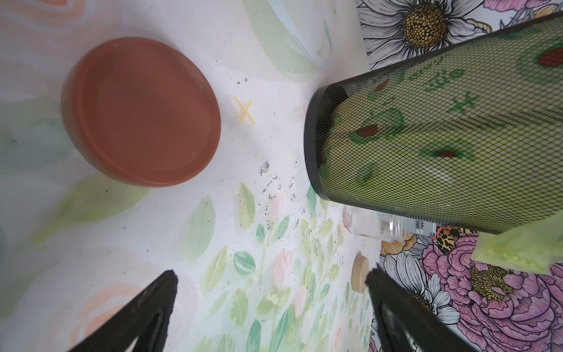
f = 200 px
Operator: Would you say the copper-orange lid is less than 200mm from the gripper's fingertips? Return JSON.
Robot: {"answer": true}
